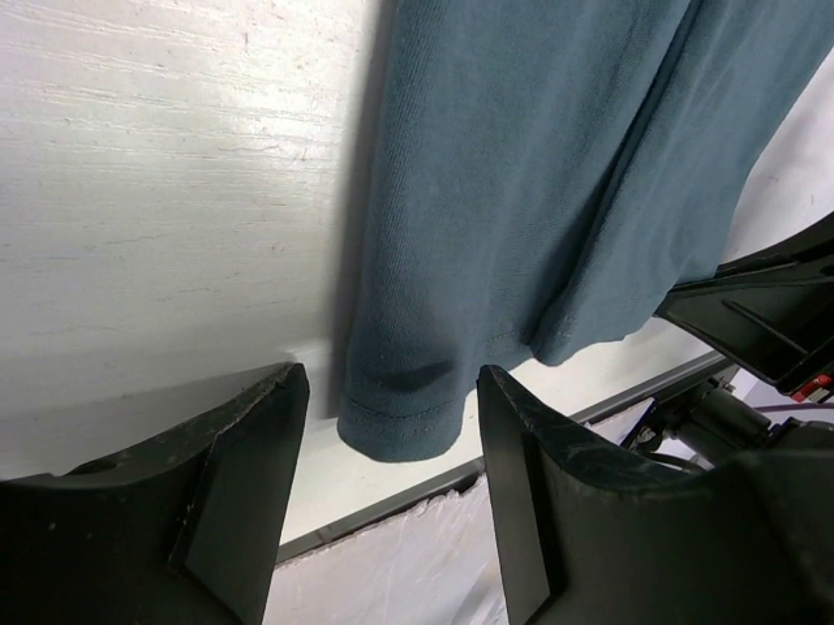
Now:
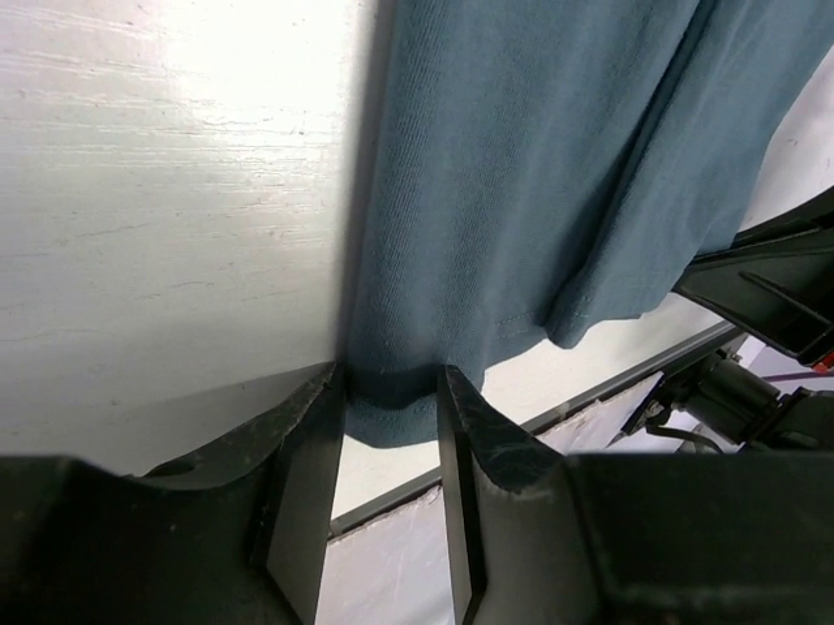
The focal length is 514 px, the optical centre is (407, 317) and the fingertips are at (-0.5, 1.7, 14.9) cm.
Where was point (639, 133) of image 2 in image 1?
[614, 167]
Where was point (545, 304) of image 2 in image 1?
[530, 323]
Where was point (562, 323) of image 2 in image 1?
[546, 342]
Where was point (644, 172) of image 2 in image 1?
[620, 202]
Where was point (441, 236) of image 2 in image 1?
[431, 256]
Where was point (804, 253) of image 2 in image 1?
[783, 284]
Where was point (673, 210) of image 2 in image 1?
[655, 238]
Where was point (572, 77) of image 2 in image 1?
[550, 116]
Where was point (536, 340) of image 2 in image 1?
[522, 358]
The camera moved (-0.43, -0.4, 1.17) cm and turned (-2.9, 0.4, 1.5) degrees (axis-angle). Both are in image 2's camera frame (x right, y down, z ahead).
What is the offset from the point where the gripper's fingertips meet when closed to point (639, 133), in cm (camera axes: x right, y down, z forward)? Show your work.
Same point in image 1: (614, 167)
Lens distortion: small
Corrected for the turn = (614, 167) rotated by (2.9, -0.4, -1.5) degrees = (609, 133)
Parallax in x = 609 − 639 = -30 px
Pixels from centre = 609 − 407 = 202 px
Depth = (focal length × move right − pixels from centre × move ahead) / parallax = (514 × (-0.43) − 202 × 1.17) / (-30) = (-221.02 − 236.34) / (-30) = -457.36 / (-30) = 15.2 cm
Right of the camera = (x − centre x) × depth / focal length = (639 − 407) × 15.2 / 514 = 6.9 cm
Down from the camera = (y − centre y) × depth / focal length = (133 − 317) × 15.2 / 514 = -5.4 cm
From the fingertips = (right, down, depth) − fingertips = (6.9, -5.4, 15.2) − (-0.5, 1.7, 14.9) = (7.4, -7.1, 0.3) cm
Between the fingers? no
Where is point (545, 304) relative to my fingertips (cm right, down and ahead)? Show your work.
Same point in image 1: (530, 323)
Lens distortion: small
Corrected for the turn = (530, 323) rotated by (2.9, -0.4, -1.5) degrees = (526, 294)
Parallax in x = 526 − 545 = -19 px
Pixels from centre = 526 − 407 = 119 px
Depth = (focal length × move right − pixels from centre × move ahead) / parallax = (514 × (-0.43) − 119 × 1.17) / (-19) = (-221.02 − 139.23) / (-19) = -360.25 / (-19) = 19.0 cm
Right of the camera = (x − centre x) × depth / focal length = (545 − 407) × 19.0 / 514 = 5.1 cm
Down from the camera = (y − centre y) × depth / focal length = (304 − 317) × 19.0 / 514 = -0.5 cm
From the fingertips = (right, down, depth) − fingertips = (5.1, -0.5, 19.0) − (-0.5, 1.7, 14.9) = (5.6, -2.2, 4.1) cm
Between the fingers? no
